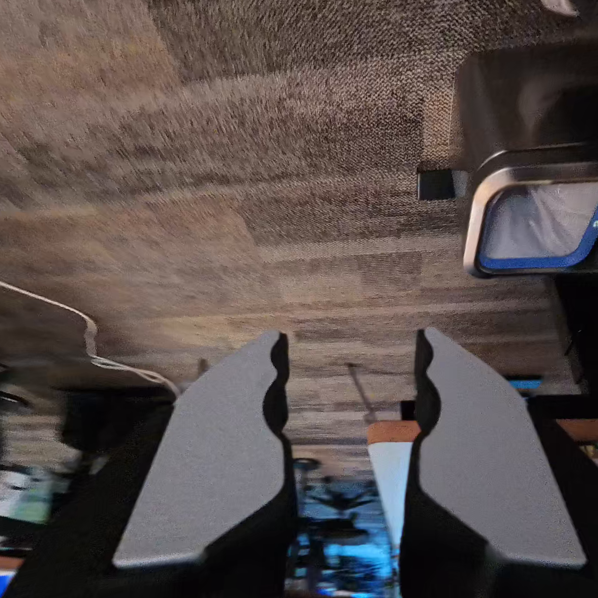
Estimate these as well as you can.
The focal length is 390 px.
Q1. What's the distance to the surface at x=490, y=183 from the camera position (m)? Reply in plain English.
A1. In this image, the depth of the surface at x=490, y=183 is roughly 0.551 m.

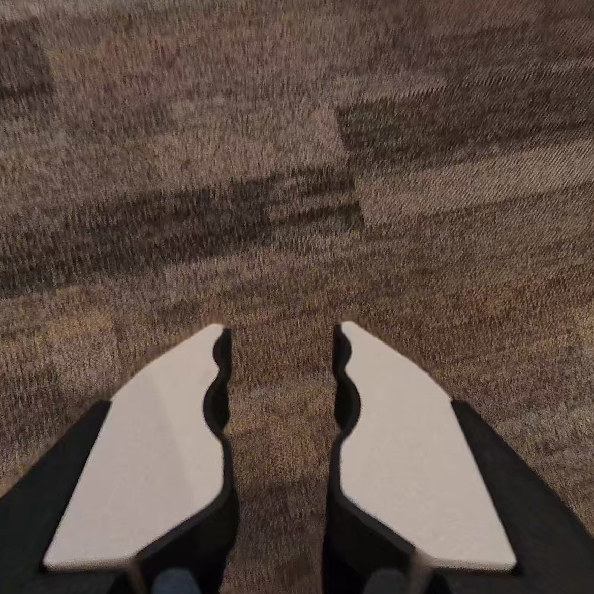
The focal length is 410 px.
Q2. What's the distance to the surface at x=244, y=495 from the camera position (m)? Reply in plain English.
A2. In this image, the depth of the surface at x=244, y=495 is roughly 0.688 m.

